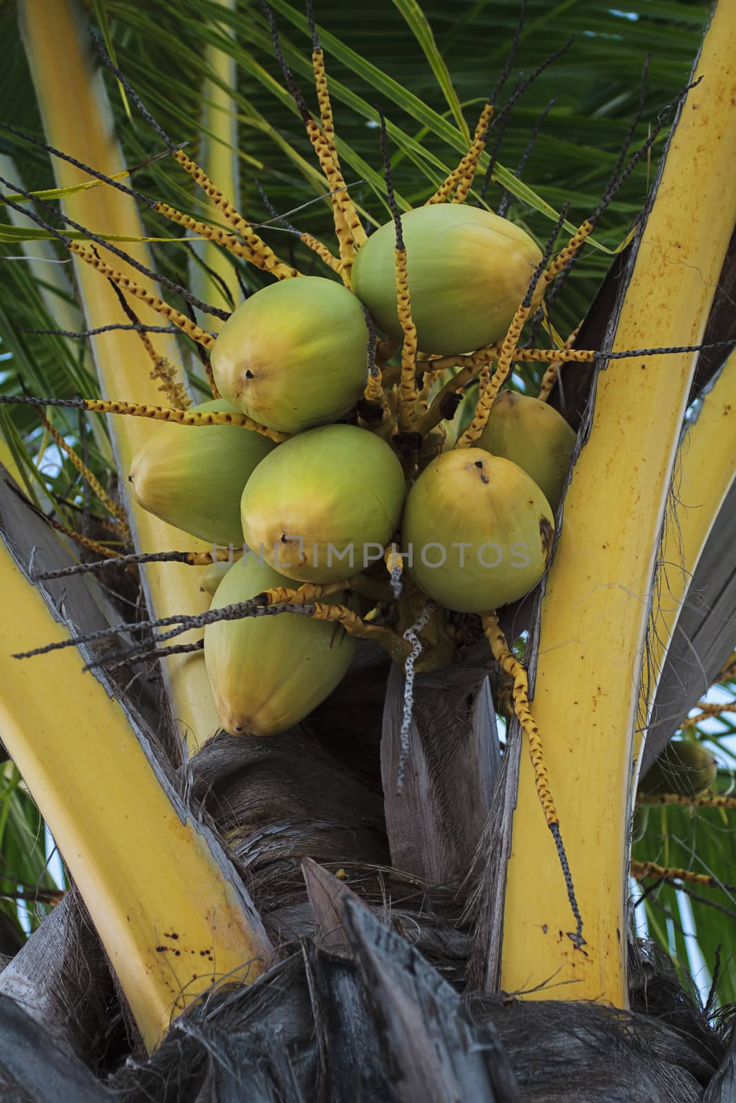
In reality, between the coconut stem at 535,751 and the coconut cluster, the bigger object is the coconut cluster.
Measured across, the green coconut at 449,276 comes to 18 cm.
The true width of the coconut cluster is 47 cm.
